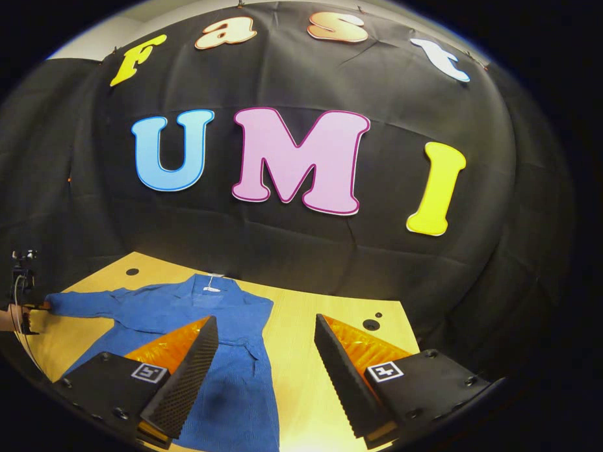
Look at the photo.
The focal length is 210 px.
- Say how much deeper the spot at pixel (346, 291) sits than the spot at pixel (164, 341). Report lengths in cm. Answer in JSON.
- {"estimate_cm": 60.8}
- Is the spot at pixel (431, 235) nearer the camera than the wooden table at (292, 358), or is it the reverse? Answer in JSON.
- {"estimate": "wooden table at (292, 358)"}
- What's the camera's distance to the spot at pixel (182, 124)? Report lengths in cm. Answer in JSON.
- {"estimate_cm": 52.1}
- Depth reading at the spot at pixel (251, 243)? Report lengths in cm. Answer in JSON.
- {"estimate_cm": 65.3}
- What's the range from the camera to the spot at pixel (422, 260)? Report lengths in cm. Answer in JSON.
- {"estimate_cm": 62.0}
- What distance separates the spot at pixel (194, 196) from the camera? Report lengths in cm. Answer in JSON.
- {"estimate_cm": 61.0}
